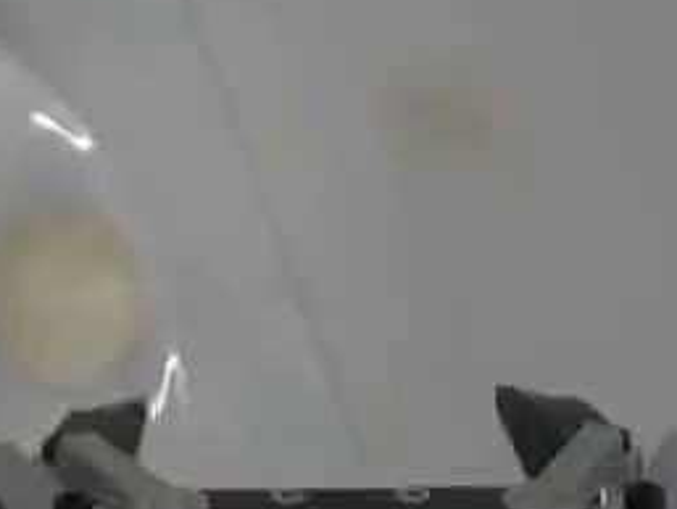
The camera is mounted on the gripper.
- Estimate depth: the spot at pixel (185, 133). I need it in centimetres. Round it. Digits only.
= 54
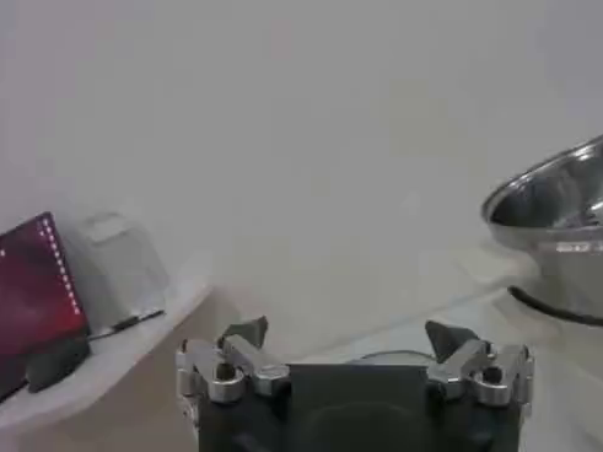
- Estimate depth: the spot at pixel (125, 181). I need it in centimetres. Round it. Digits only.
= 81
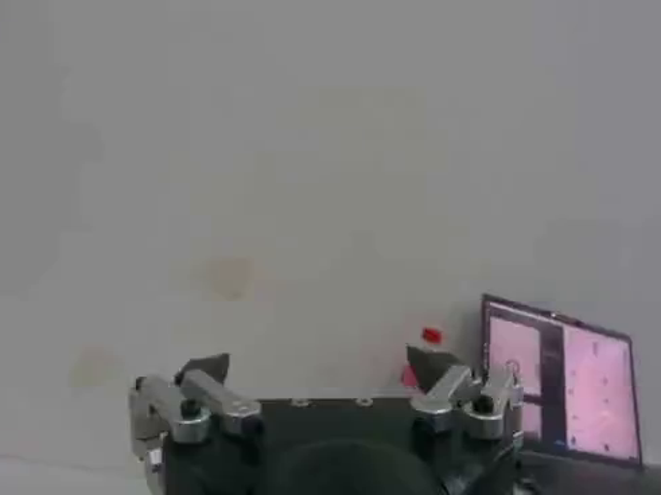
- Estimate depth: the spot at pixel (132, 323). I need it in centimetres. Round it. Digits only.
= 62
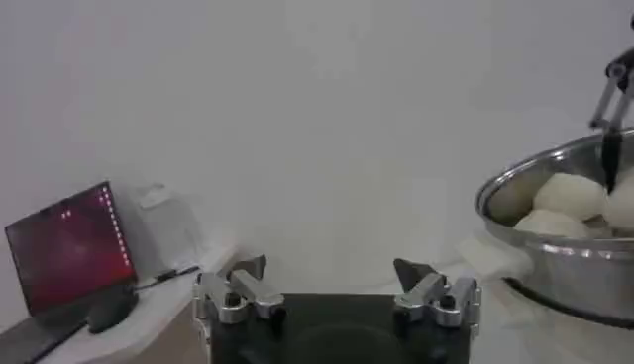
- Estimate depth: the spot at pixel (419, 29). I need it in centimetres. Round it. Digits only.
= 61
